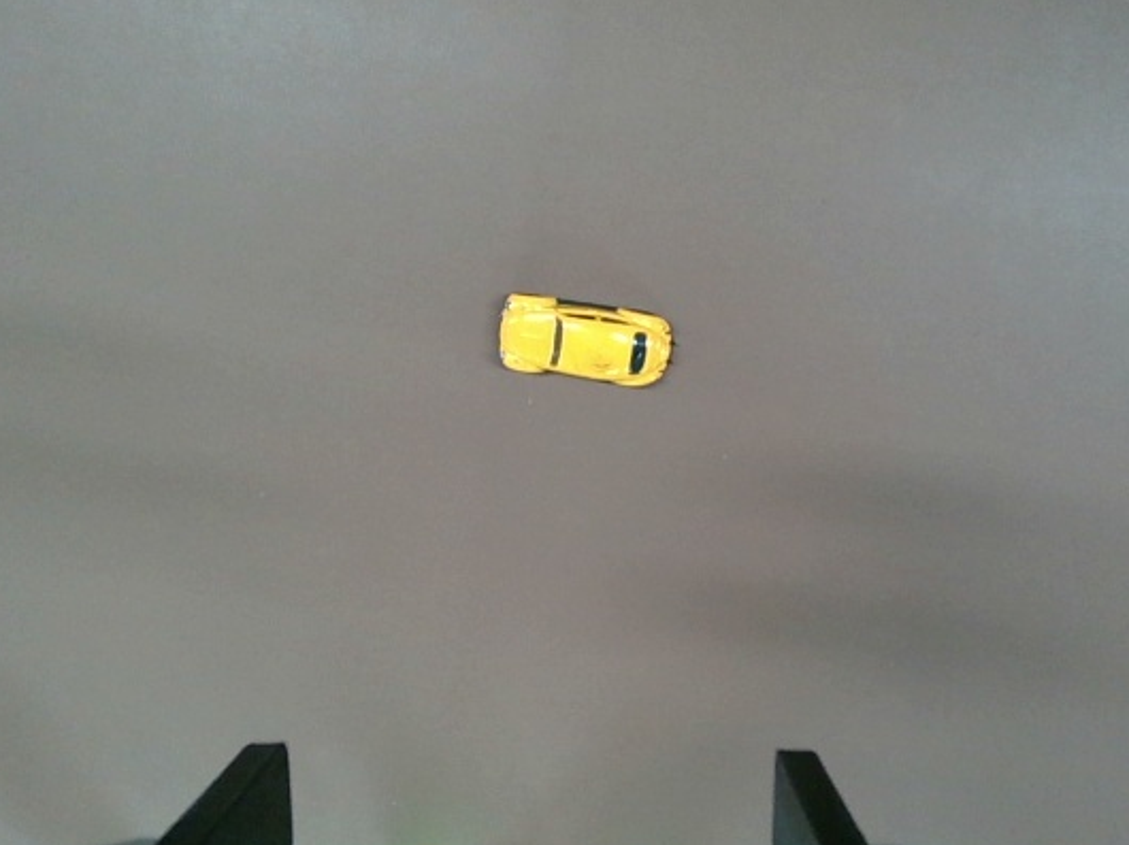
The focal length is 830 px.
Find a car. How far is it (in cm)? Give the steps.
Location: (584, 341)
Edges: (498, 329), (671, 352)
Apparent size = √((671 − 498)² + (352 − 329)²) = 175 px
True size ≈ 10.7 cm
Depth = focal length × true size / apparent size = 830 × 10.7 / 175 = 50.7 cm
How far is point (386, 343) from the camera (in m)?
0.531
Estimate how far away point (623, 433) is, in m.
0.545
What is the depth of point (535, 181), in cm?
49.9
